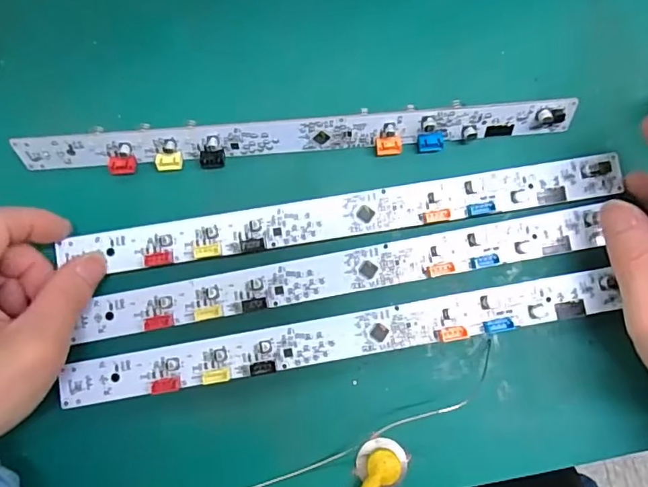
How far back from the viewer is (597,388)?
26.1 centimetres

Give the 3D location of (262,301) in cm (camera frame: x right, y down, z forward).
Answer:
(-3.1, 2.9, 25.8)

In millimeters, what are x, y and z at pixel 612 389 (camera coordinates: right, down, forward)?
(146, 74, 261)

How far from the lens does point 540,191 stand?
265 mm

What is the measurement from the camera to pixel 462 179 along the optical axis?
0.870ft

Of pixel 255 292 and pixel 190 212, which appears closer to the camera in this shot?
pixel 255 292

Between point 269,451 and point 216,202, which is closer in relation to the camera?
point 269,451

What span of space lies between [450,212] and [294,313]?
0.094 metres

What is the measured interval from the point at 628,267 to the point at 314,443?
0.168 m

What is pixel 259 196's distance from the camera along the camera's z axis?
0.284 metres

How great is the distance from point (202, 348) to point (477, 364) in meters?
0.139

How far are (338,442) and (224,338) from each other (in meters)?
0.077

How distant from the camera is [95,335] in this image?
0.259 meters

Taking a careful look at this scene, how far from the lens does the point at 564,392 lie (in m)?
0.262

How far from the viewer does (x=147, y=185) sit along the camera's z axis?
28.2 cm

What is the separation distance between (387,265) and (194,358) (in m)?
0.107

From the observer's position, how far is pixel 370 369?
0.866 ft

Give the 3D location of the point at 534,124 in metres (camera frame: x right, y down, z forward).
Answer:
(0.111, -0.063, 0.272)

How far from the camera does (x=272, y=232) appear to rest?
0.869 ft

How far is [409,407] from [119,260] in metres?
0.166

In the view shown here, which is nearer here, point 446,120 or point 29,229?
point 29,229
